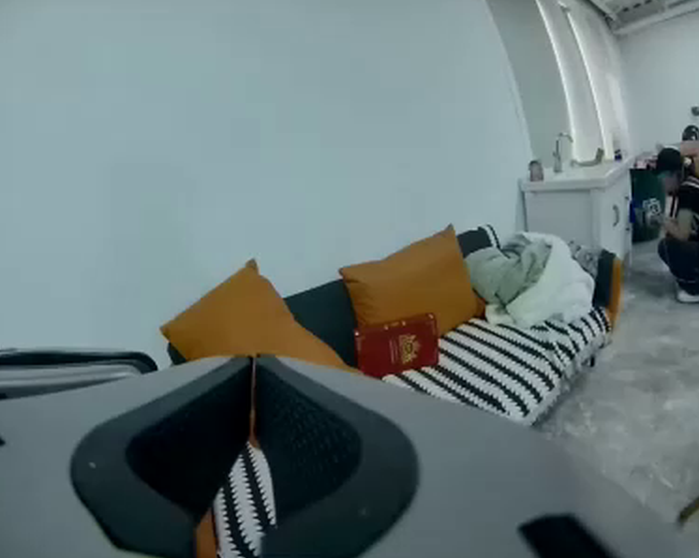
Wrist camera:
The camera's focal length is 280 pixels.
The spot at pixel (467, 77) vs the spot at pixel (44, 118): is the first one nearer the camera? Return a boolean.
false

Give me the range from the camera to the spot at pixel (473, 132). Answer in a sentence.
The camera is separated from the spot at pixel (473, 132) by 54.6 in.

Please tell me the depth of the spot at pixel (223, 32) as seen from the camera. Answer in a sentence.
The estimated depth of the spot at pixel (223, 32) from the camera is 28.8 in.

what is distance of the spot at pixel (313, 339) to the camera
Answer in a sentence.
The camera sees the spot at pixel (313, 339) at a depth of 35.2 in.

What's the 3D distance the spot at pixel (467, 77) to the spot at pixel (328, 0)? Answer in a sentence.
distance from the spot at pixel (467, 77) to the spot at pixel (328, 0) is roughly 33.3 in

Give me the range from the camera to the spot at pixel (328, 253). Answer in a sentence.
From where the picture was taken, the spot at pixel (328, 253) is about 43.8 in away.

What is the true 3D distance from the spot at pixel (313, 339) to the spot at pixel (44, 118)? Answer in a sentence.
Between the spot at pixel (313, 339) and the spot at pixel (44, 118), the distance is 47.6 in.

